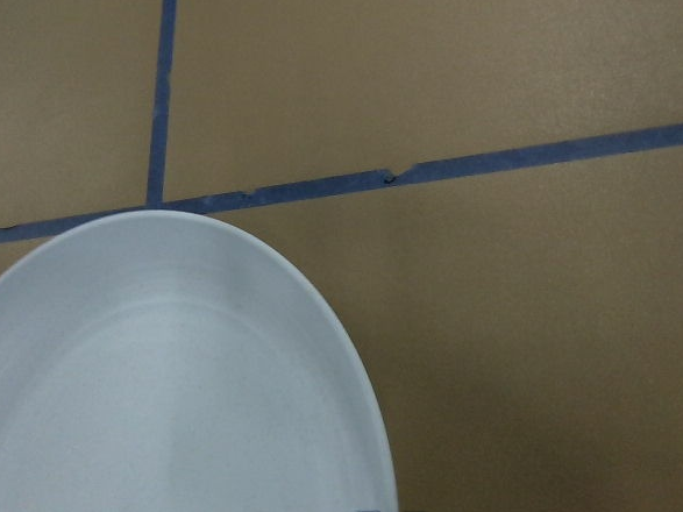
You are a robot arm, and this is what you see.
Operator: how far away is pixel x=539, y=222 from the camera in this shot
Robot: 0.230 m
Operator: Work out how far pixel x=365, y=260 is from the camera's viewpoint.
Robot: 0.247 m
Operator: Where along the depth axis is pixel x=146, y=19, counting from the camera?
Robot: 0.338 m
Operator: I'd like the distance from the camera to pixel x=16, y=59.
Robot: 0.361 m
Operator: Pixel x=413, y=370 is how far from the camera?
Robot: 0.227 m
Operator: Along the viewing direction, how far away is pixel x=482, y=1?
Robot: 0.271 m
